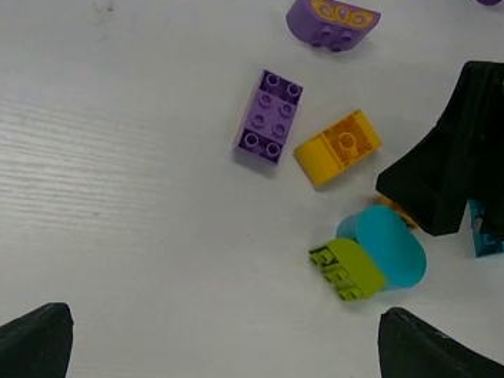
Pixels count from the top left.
Input: Sweeping your gaze up the frame from its lower edge, which would you notice first, the lime green lego at (x=347, y=267) or the purple lego at (x=324, y=23)?
Output: the lime green lego
Input: Suppose the image is cut in two down the middle and only the left piece is saved. Is the lime green lego at (x=347, y=267) in the saved piece?
Output: no
